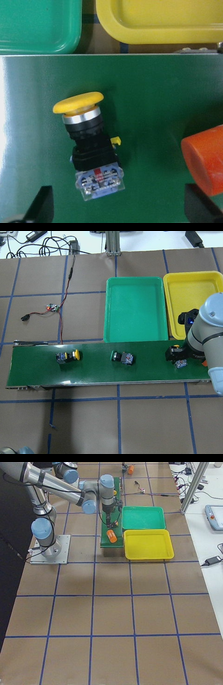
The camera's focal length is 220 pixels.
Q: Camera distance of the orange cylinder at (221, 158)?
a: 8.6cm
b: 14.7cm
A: b: 14.7cm
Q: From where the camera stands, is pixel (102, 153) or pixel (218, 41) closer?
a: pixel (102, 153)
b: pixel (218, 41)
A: a: pixel (102, 153)
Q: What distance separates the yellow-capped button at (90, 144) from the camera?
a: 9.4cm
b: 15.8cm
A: b: 15.8cm
